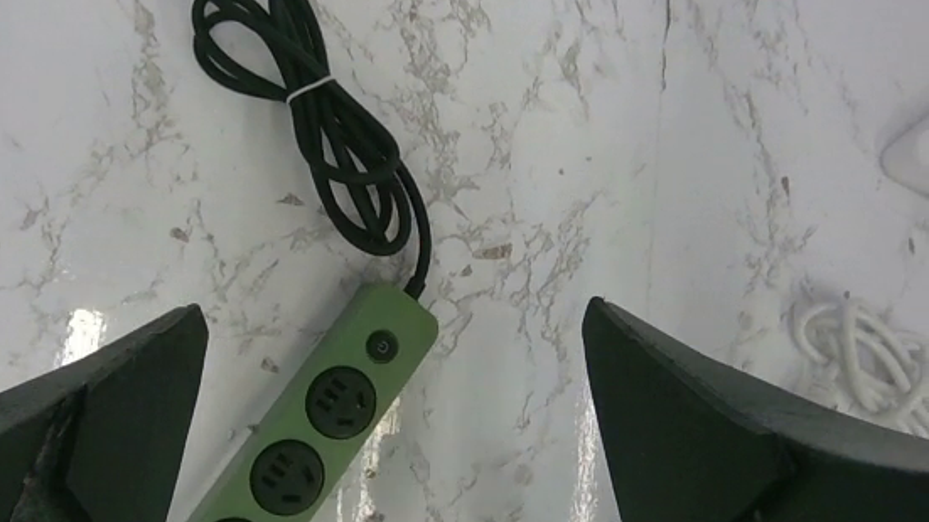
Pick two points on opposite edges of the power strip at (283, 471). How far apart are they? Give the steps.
Real size ≈ 4.9 cm
Edges: (244, 443), (324, 500)
Apparent size = sqrt((324 - 244)^2 + (500 - 443)^2) = 98 px
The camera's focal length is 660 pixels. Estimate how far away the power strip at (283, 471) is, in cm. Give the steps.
Distance from the camera = focal length * real size / apparent size = 660 * 4.9 / 98 = 33.0 cm
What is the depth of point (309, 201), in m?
0.374
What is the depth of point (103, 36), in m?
0.351
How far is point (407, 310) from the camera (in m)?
0.354
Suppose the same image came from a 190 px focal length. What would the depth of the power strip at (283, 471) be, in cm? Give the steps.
Distance from the camera = focal length * real size / apparent size = 190 * 4.9 / 98 = 9.5 cm
